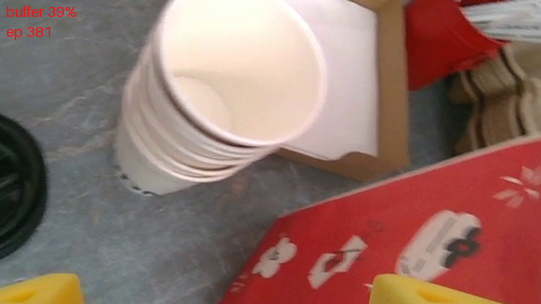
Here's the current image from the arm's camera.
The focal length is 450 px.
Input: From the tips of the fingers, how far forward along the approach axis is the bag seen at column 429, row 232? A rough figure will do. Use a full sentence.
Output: Moving straight along its axis, the tool tip reaches the level of the bag seen at column 429, row 232 after 4 inches.
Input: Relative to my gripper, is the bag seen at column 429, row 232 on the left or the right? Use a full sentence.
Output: With respect to the fingers, the bag seen at column 429, row 232 is located on the right.
